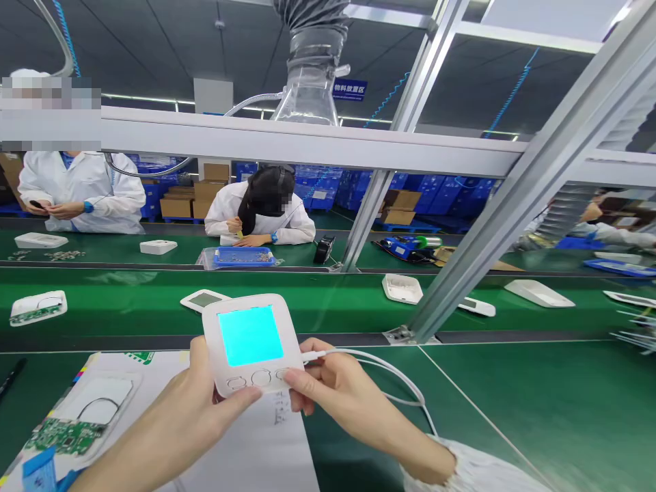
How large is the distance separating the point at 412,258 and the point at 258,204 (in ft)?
2.377

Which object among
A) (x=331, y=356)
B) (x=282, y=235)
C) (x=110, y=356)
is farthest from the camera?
(x=282, y=235)

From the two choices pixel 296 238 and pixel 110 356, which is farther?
pixel 296 238

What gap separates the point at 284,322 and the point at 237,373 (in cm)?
8.2

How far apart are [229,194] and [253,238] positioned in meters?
0.298

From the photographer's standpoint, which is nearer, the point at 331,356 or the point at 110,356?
the point at 331,356

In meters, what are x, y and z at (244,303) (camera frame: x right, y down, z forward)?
(-0.089, 0.084, 0.221)

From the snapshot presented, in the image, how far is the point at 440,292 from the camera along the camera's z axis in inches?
19.93

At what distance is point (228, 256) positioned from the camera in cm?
74.8

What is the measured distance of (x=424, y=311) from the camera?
531 mm

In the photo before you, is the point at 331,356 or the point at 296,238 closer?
the point at 331,356

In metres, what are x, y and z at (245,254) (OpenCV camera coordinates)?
(-0.316, 0.045, 0.802)

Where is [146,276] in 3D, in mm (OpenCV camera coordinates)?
(-1070, 251, 1062)

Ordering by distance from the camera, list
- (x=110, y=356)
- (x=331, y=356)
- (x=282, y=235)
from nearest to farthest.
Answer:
(x=331, y=356)
(x=110, y=356)
(x=282, y=235)

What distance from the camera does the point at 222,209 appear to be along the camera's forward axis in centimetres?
92.9

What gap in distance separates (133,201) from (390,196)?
16.232 ft

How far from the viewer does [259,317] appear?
22.4 cm

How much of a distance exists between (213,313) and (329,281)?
0.718 meters

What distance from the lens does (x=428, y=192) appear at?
6225 millimetres

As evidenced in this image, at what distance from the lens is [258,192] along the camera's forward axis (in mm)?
764

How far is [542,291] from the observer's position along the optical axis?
1028mm

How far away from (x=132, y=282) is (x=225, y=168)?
3228 mm

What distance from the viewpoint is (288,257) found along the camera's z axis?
43.02 inches
